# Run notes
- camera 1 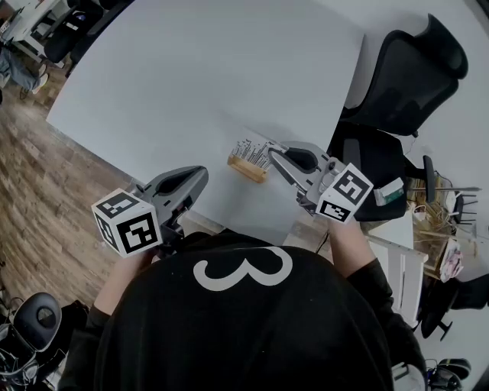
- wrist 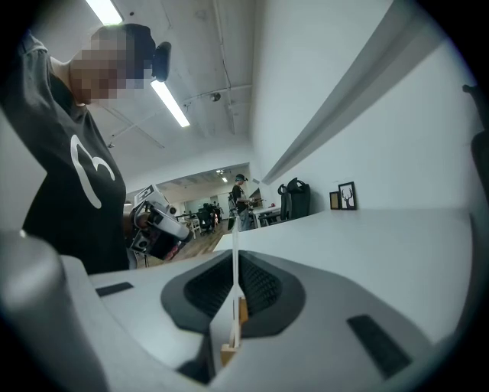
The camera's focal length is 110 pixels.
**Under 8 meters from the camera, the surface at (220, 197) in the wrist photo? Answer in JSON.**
{"value": true}

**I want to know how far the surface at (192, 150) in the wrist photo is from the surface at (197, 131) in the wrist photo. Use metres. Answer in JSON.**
{"value_m": 0.55}

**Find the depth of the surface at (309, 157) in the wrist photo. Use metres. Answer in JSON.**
{"value_m": 1.04}

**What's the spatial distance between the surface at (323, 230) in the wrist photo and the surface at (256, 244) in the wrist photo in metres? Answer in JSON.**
{"value_m": 0.36}

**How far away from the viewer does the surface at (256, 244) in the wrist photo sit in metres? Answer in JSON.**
{"value_m": 0.57}

